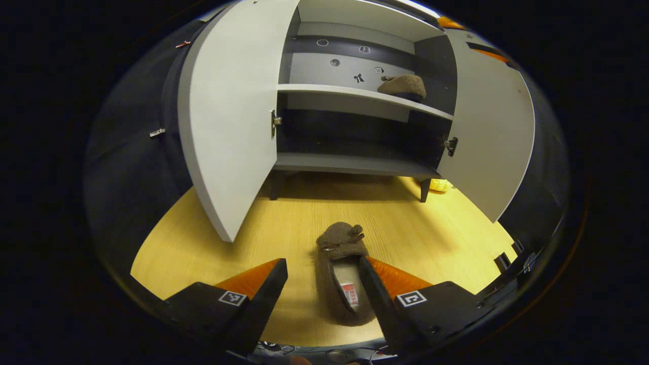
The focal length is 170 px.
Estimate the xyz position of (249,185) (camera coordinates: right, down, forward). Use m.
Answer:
(-0.108, 0.002, 0.215)

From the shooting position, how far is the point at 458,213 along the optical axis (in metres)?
0.41

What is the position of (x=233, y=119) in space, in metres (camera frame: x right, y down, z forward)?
(-0.100, -0.081, 0.145)

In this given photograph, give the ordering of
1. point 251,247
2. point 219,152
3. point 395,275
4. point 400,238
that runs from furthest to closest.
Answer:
point 400,238 > point 251,247 > point 219,152 > point 395,275

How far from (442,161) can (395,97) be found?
247 mm

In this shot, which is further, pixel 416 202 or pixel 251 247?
pixel 416 202

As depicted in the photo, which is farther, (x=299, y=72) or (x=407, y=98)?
(x=299, y=72)

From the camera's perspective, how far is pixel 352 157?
1.384ft

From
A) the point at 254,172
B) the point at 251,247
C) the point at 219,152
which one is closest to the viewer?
the point at 219,152

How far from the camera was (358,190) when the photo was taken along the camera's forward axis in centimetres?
50.2

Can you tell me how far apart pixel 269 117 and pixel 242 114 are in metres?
0.12

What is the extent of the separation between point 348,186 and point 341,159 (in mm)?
142

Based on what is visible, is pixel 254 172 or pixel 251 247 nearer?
pixel 254 172

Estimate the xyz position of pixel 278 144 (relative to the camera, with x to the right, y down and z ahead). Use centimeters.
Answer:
(-13.9, -13.5, 46.3)

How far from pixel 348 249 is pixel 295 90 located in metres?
0.35

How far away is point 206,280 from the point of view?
0.623 ft

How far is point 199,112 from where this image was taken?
0.09 m

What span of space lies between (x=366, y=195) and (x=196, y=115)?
0.47m

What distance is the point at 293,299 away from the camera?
20.0 centimetres

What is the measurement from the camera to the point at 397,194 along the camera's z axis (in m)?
0.49

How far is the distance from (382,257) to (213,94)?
390 millimetres

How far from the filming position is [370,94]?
0.908 feet

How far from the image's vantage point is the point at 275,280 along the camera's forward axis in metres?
0.11
